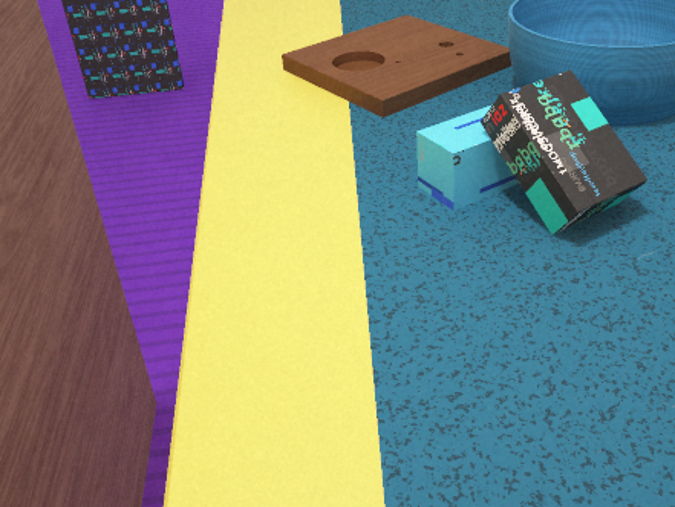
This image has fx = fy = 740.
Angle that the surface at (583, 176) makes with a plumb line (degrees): 54
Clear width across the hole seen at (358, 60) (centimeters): 4.1
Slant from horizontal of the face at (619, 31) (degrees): 77
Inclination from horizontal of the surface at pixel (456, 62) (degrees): 2
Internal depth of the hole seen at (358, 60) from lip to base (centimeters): 0.8
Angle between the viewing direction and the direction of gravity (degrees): 54
